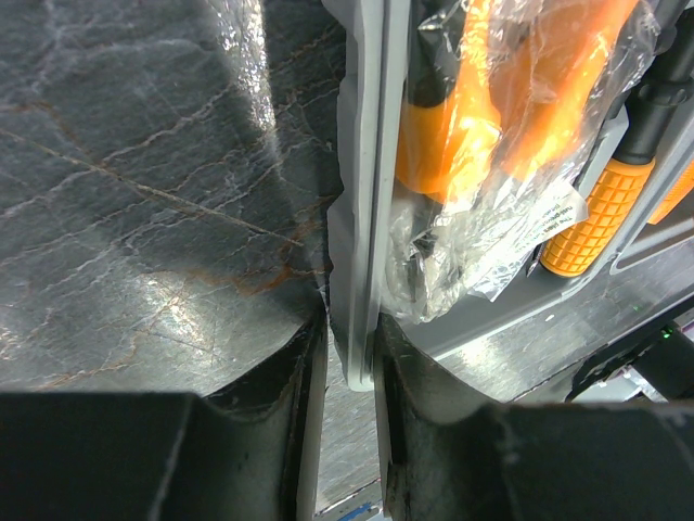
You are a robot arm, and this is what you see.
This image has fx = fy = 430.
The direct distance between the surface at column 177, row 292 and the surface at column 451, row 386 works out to 7.3 cm.
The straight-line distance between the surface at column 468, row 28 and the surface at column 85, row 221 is 8.3 cm.
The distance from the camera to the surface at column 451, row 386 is 8.0 cm.
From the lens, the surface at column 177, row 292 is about 11.1 cm away.
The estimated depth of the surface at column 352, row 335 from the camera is 12.6 cm.
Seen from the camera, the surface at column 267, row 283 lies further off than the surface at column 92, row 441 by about 9.3 cm.
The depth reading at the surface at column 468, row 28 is 7.5 cm.
